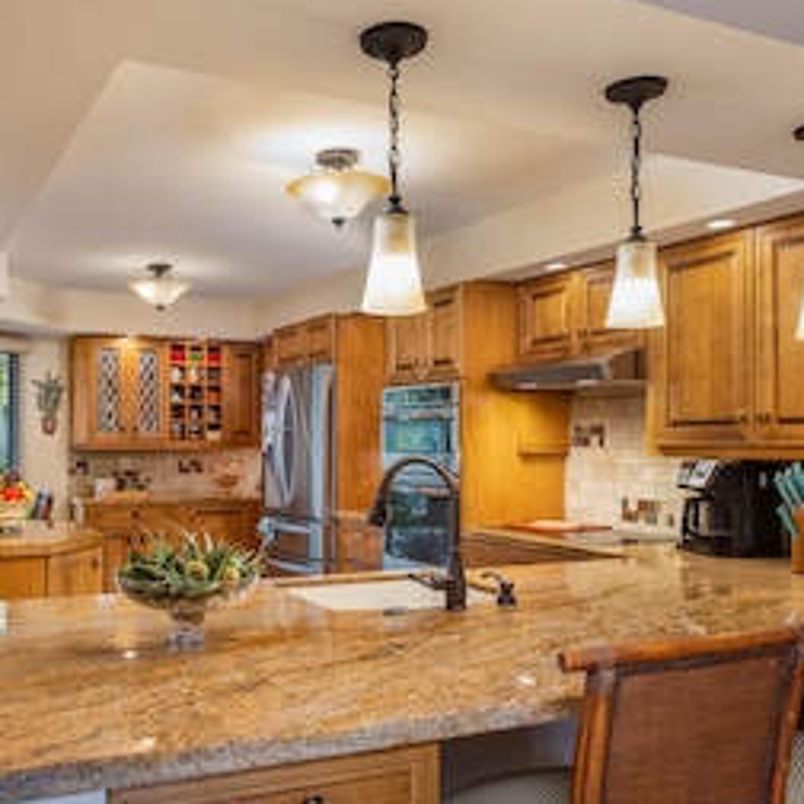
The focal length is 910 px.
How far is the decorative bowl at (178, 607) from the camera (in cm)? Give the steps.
Edge pixels: (116, 581), (257, 583)
Physical size ≈ 27.2 cm
Apparent size = √((257 - 116)² + (583 - 581)²) = 141 px
Depth = focal length × physical size / apparent size = 910 × 27.2 / 141 = 175.5 cm
